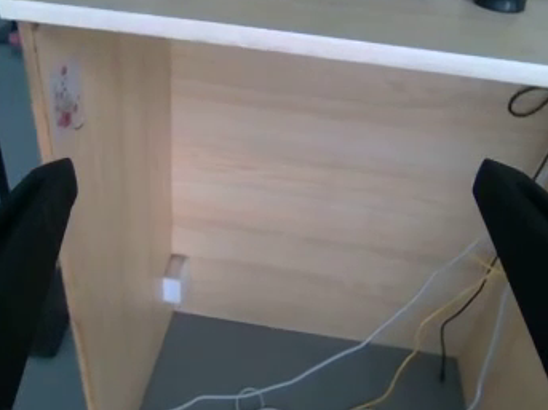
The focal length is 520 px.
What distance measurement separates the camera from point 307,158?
1.010m

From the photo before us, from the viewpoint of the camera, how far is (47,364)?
1.161 metres

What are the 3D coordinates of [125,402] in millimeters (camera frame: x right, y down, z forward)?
(-293, 390, 1006)

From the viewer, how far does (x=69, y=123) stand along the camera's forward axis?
1.869ft

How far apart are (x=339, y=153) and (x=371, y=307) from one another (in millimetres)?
426

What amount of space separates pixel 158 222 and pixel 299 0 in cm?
63.5

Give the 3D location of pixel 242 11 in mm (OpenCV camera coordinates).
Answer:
(-28, -165, 443)

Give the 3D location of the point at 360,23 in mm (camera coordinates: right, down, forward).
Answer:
(73, -156, 449)

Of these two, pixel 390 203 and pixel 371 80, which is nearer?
pixel 371 80

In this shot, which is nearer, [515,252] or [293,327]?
[515,252]

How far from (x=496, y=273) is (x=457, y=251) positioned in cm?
9.1

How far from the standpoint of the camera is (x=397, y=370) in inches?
49.12

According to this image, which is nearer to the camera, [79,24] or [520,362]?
[79,24]

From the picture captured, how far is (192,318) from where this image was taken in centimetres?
130.2

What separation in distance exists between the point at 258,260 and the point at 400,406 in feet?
1.498

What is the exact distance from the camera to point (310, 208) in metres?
1.082

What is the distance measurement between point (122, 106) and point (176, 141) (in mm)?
294

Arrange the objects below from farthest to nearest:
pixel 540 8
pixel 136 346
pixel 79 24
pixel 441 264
1. pixel 441 264
2. pixel 136 346
3. pixel 540 8
4. pixel 79 24

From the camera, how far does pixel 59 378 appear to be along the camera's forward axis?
114.3cm

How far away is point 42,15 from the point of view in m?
0.417

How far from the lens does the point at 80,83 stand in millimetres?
580

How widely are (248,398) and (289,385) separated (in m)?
0.100

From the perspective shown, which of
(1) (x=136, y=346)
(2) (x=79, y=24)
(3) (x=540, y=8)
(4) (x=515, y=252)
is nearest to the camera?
(4) (x=515, y=252)
